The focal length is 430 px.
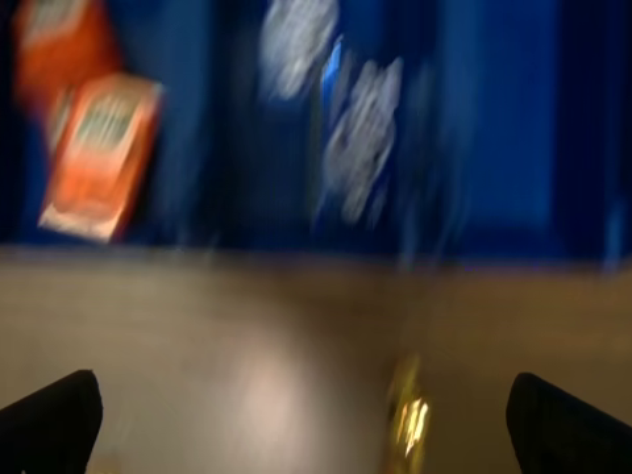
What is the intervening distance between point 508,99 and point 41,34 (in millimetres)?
239

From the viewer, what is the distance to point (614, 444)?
0.072 m

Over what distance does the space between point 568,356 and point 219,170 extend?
22.8 centimetres

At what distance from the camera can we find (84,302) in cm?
22.3

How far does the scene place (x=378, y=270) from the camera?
0.797ft

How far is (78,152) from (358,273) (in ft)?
0.497

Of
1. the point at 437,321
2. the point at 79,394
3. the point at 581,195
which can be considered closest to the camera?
the point at 79,394

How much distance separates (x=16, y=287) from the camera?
0.219 m

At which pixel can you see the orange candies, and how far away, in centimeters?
[86, 132], 18.9 centimeters

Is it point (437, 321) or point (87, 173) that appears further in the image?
point (437, 321)

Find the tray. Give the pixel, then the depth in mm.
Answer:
(547, 132), 245 mm

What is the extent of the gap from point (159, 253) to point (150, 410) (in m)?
0.084

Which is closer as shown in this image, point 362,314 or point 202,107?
point 202,107

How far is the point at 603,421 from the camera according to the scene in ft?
0.254

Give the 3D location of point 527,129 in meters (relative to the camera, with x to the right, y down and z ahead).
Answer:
(0.120, -0.061, 0.247)

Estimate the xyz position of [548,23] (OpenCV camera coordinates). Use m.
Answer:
(0.131, -0.121, 0.245)

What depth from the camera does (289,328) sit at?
236 mm

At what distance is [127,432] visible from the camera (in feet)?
0.735

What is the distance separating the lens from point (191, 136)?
19.4 centimetres
